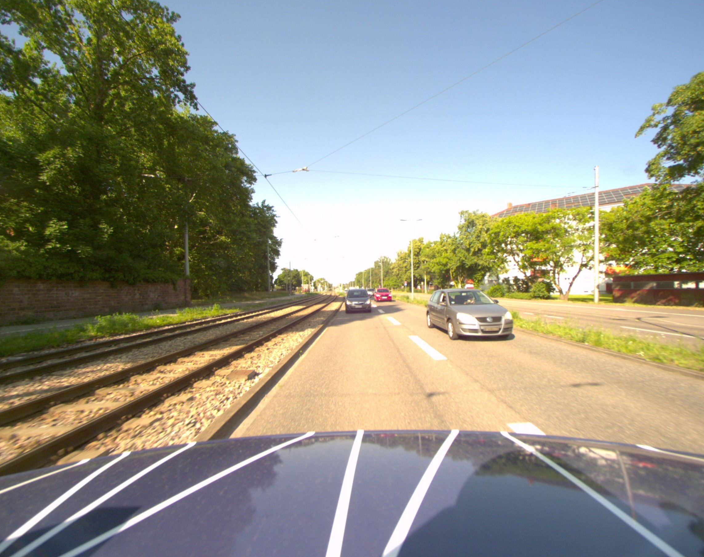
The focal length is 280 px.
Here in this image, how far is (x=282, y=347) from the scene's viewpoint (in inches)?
313

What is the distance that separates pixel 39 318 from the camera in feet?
40.7

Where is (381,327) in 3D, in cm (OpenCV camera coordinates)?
(131, 208, 1170)

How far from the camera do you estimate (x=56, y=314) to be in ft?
45.1

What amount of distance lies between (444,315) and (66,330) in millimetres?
14312

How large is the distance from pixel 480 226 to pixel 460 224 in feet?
13.1

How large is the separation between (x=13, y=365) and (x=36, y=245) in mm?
8991

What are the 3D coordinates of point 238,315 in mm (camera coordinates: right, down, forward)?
(-6818, 2281, 17181)

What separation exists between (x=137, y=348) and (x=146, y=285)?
1302 centimetres

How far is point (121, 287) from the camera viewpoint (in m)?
17.3

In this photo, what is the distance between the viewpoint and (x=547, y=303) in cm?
2235

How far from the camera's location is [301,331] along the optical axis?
1077 centimetres

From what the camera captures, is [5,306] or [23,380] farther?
[5,306]

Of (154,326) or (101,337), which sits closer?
(101,337)

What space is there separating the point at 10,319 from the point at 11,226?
12.7 ft

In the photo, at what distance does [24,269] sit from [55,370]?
9304mm

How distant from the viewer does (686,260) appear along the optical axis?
26.0 meters

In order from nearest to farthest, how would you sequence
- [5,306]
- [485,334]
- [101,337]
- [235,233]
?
[485,334] < [101,337] < [5,306] < [235,233]

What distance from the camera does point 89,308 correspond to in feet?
50.4

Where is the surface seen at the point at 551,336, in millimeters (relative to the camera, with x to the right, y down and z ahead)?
(5646, 1634, 7650)

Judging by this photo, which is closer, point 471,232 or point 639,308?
point 639,308

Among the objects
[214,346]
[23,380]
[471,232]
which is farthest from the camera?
[471,232]

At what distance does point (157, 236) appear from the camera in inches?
775
